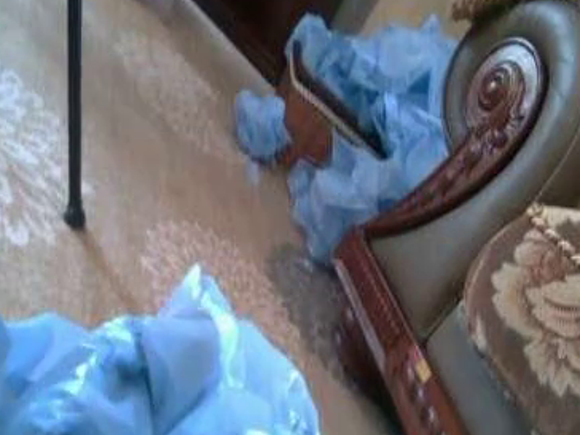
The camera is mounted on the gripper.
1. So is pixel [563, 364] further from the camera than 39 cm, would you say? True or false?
true
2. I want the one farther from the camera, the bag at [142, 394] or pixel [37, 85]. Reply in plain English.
Pixel [37, 85] is farther.
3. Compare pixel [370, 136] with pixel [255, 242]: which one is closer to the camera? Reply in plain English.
Closer: pixel [255, 242]
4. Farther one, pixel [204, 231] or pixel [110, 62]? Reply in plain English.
pixel [110, 62]
